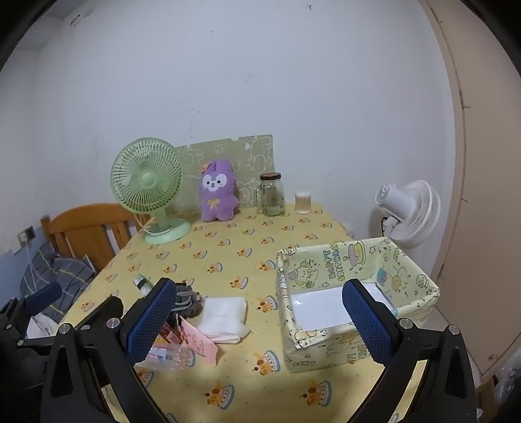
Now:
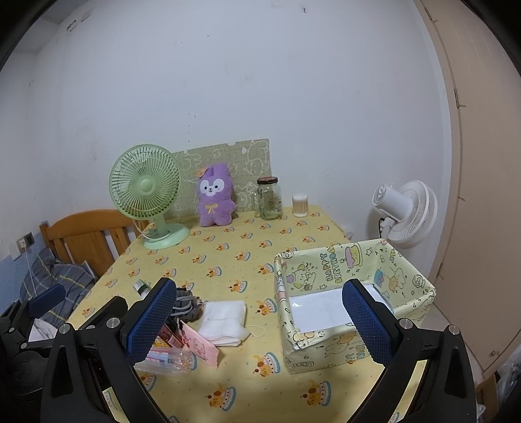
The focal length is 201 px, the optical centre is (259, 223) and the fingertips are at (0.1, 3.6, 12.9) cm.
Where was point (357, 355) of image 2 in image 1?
[359, 354]
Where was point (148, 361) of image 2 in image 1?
[147, 358]
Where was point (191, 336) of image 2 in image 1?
[190, 333]
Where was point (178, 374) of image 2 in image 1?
[176, 370]
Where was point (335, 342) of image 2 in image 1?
[338, 342]
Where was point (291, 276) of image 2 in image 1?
[293, 273]
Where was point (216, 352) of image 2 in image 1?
[215, 349]
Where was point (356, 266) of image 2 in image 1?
[359, 264]
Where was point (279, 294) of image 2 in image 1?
[281, 291]
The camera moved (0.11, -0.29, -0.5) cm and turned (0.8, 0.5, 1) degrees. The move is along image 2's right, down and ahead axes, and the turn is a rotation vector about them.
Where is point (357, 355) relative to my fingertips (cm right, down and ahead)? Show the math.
In image 1: (359, 354)
Lens distortion: too large to triangulate
Depth ≈ 19.4 cm
Right of the camera ≈ 12.7 cm
Down from the camera ≈ 17.0 cm
From the fingertips = (right, down, depth) − fingertips = (12.7, 17.0, 19.4) − (0.1, 3.6, 12.9) = (12.6, 13.4, 6.5) cm
Would the fingertips close on that exact spot? no
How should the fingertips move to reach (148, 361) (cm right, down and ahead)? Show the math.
In image 1: (147, 358)
Lens distortion: too large to triangulate
Depth ≈ 21.6 cm
Right of the camera ≈ -16.8 cm
Down from the camera ≈ 21.1 cm
From the fingertips = (right, down, depth) − fingertips = (-16.8, 21.1, 21.6) − (0.1, 3.6, 12.9) = (-16.9, 17.5, 8.7) cm
Would the fingertips close on that exact spot? no
